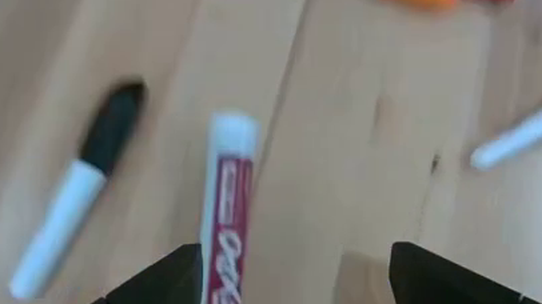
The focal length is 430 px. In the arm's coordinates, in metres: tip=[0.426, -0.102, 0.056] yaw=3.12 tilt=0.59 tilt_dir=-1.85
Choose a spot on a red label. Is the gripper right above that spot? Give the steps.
Red label: at (234, 166)
Going straight down, the gripper lands at: (260, 273)
Offset right in the picture ~ -0.013 m
Offset up in the picture ~ 0.038 m
Picture right, in the arm's axes = (cos(yaw), sin(yaw)) = (cos(3.12), sin(3.12)) = (-1.000, 0.022)
Picture up, in the arm's axes = (-sin(yaw), cos(yaw)) = (-0.022, -1.000)
Move = offset right * picture right + offset up * picture up = -0.013 * (-1.000, 0.022) + 0.038 * (-0.022, -1.000) = (0.012, -0.038) m
Goal = tip + move = (0.426, -0.102) + (0.012, -0.038) = (0.438, -0.140) m
Distance to move = sqrt(0.012**2 + (-0.038)**2) = 0.040 m
Lined up (within 0.02 m)? 0.040 >= 0.02, so no
